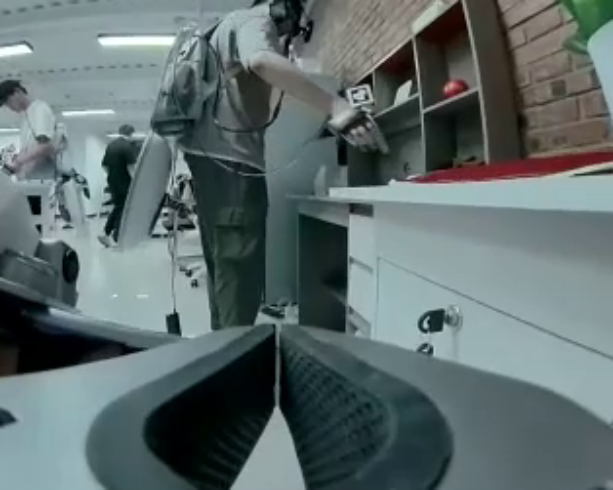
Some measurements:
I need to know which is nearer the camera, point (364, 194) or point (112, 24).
point (364, 194)
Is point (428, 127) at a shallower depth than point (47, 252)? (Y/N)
N
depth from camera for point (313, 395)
0.09 m
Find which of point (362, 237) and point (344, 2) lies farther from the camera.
point (344, 2)
